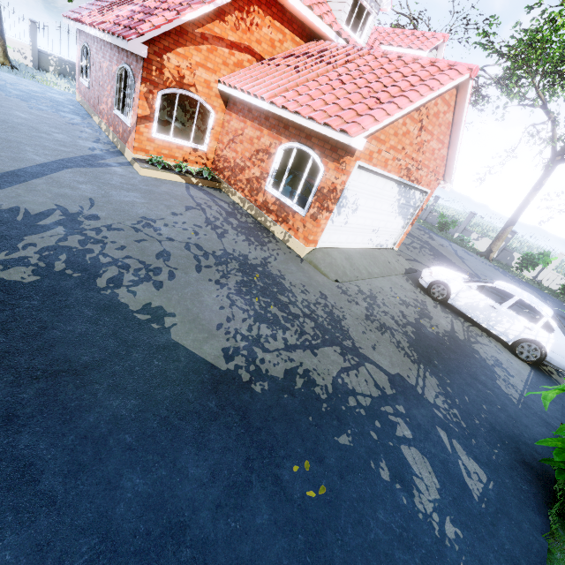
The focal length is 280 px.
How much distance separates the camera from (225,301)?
5.14 metres

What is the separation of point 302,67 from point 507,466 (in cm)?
1108

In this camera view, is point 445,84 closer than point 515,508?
No

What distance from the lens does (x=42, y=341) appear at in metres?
3.24

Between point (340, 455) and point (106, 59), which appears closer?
point (340, 455)

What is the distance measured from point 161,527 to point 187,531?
218 mm

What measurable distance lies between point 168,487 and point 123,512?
36 cm

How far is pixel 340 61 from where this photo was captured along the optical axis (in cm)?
885

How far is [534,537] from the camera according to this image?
3.48 meters

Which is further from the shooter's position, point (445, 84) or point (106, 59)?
point (106, 59)

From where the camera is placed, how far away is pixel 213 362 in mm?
3889

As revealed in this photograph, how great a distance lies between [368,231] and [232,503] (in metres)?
8.99

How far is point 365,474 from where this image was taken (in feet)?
11.0

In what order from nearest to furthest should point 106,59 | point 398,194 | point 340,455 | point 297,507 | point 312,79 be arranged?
point 297,507, point 340,455, point 312,79, point 398,194, point 106,59

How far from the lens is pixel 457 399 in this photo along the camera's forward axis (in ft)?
17.3

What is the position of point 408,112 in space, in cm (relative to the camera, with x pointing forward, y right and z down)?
(727, 324, -437)

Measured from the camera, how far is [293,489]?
291cm

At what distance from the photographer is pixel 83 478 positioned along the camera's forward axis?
2.37 meters

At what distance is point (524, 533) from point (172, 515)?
13.8 ft

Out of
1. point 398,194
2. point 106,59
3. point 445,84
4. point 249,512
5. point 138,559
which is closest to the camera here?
point 138,559

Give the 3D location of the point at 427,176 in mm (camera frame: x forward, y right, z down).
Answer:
(9938, 5108, -3742)

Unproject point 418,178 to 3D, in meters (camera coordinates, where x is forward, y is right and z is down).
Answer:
(9.62, 4.62, -3.53)

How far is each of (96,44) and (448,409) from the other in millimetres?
17079
